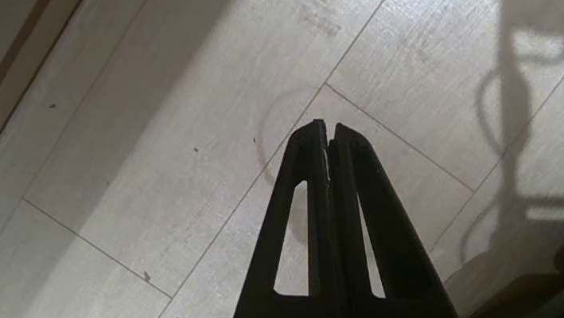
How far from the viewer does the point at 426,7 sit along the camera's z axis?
0.519m

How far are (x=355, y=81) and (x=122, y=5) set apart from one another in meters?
0.249

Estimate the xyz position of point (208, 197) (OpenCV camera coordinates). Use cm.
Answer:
(-7.9, 4.1, 55.5)

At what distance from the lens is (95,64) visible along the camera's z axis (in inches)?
21.05

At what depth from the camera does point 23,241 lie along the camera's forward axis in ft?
1.864

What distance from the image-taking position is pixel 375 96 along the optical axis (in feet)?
1.753

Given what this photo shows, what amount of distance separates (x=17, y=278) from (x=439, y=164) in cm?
48.0

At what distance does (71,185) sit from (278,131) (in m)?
0.231

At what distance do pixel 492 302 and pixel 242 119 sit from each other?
338mm

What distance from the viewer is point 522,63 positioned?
1.721 feet

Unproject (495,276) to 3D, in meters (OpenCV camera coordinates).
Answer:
(0.233, 0.128, 0.561)

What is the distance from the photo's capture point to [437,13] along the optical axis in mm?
520

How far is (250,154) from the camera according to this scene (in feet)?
1.792

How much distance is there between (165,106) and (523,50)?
14.55 inches

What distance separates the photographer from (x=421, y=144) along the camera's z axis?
1.775ft

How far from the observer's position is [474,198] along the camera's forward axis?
0.548 meters

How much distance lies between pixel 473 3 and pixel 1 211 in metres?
0.544

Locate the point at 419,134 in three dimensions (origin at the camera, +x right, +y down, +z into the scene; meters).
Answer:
(0.143, -0.026, 0.539)
